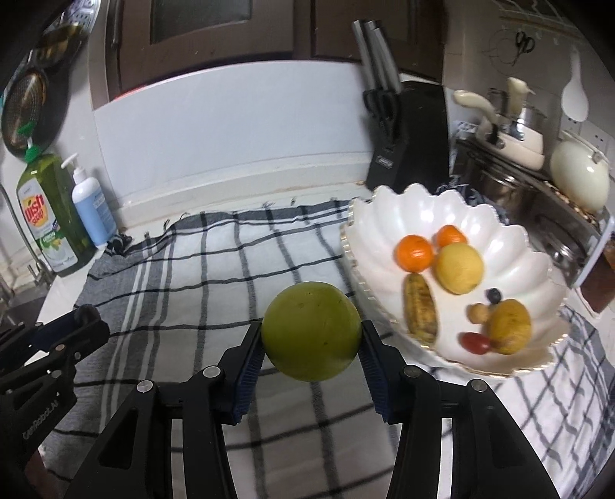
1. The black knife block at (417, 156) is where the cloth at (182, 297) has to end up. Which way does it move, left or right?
right
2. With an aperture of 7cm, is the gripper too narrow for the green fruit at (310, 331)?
no
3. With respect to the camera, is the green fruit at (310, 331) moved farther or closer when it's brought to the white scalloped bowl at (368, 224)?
farther
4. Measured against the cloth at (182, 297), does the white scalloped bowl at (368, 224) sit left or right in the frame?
right
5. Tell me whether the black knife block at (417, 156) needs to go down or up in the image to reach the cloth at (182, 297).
down
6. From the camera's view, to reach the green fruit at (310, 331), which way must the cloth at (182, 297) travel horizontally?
right
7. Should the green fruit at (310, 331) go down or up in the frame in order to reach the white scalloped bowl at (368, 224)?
up
